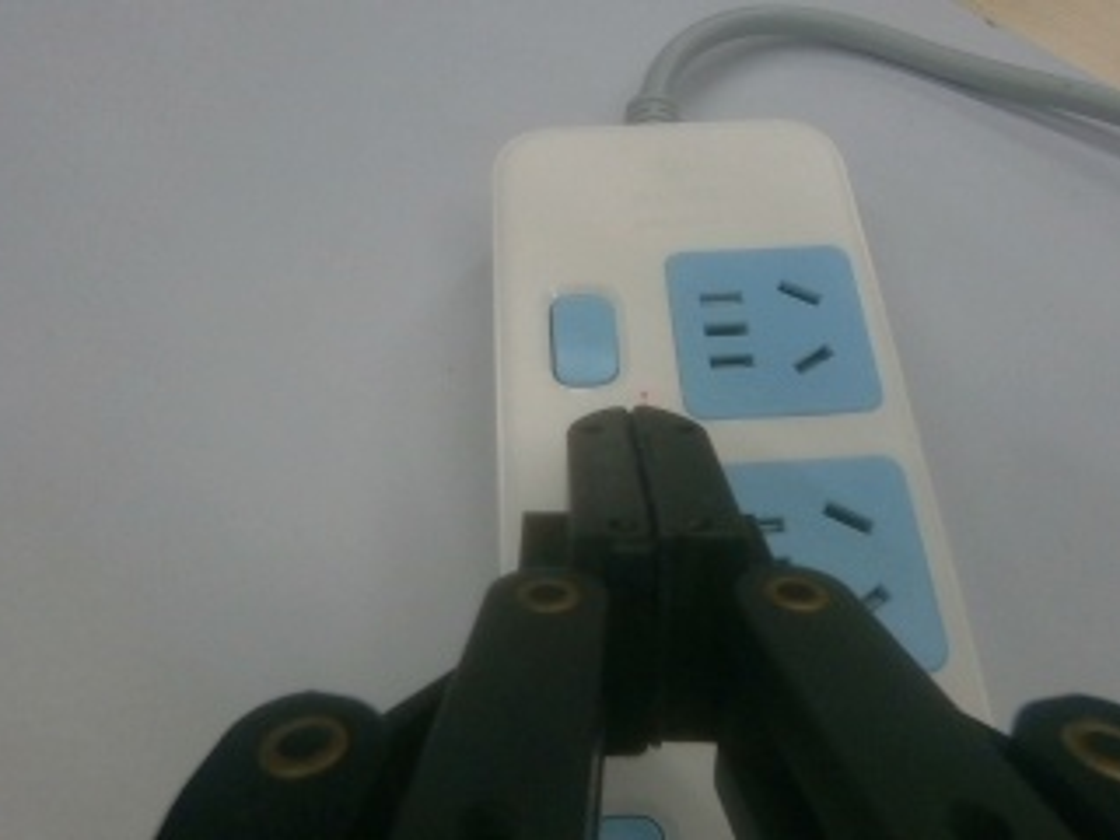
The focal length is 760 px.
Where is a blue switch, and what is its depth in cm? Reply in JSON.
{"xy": [582, 337], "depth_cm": 13.5}
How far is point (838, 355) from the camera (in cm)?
13.2
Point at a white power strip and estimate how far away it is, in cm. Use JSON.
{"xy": [698, 194], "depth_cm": 14.8}
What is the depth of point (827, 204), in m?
0.15
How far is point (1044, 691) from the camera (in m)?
0.14
